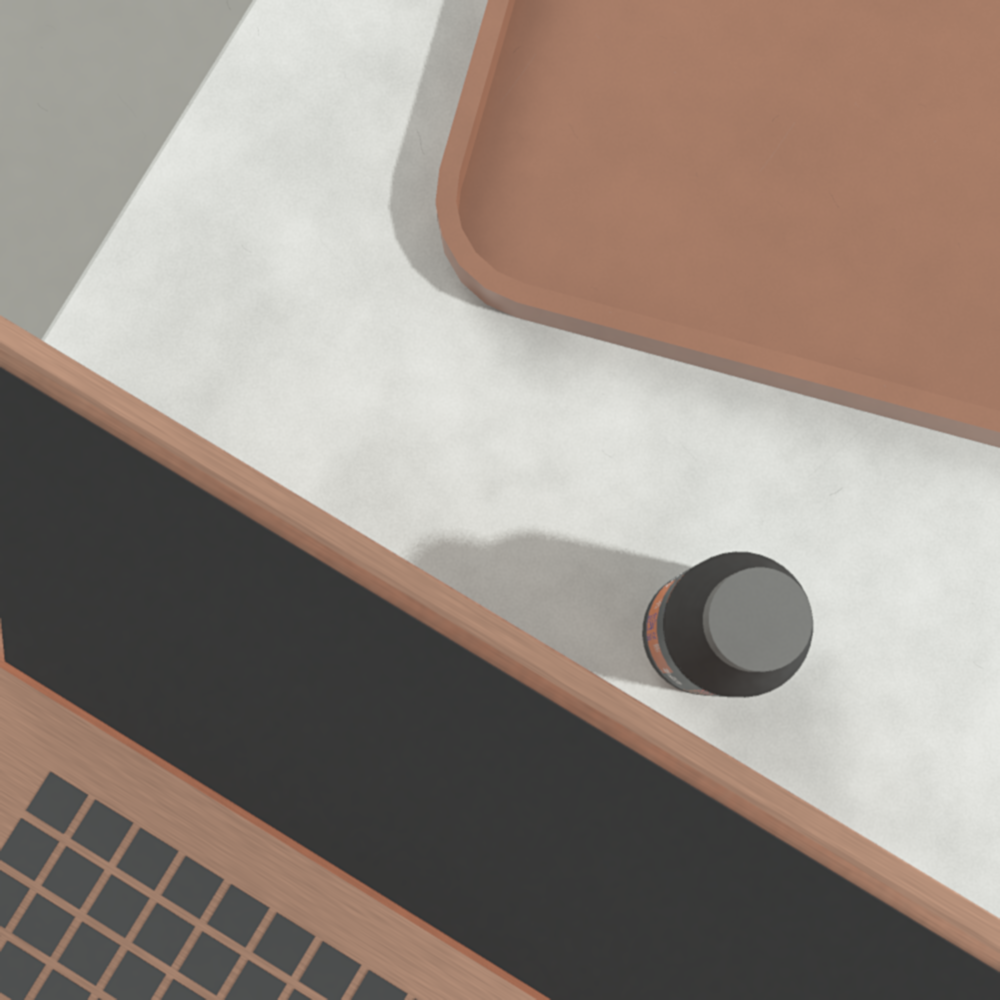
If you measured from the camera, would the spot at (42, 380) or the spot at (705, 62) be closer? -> spot at (42, 380)
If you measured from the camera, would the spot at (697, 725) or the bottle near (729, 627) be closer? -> bottle near (729, 627)
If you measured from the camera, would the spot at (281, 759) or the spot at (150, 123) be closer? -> spot at (281, 759)
